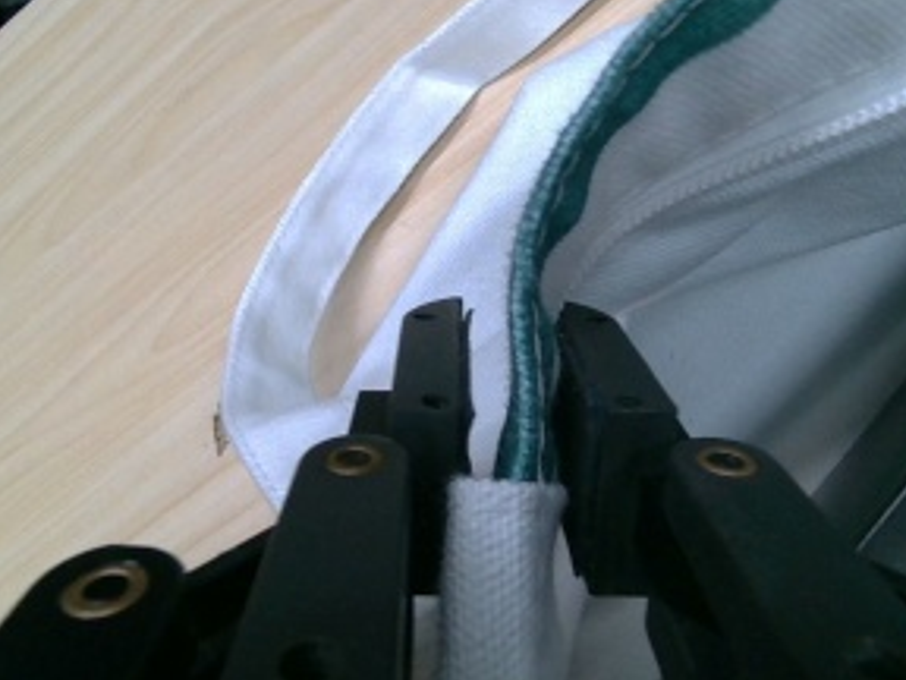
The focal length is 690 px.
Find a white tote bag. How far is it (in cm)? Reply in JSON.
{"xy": [794, 102], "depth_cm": 11.1}
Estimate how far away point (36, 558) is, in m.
0.22
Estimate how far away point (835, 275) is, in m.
0.17
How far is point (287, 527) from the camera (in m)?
0.07
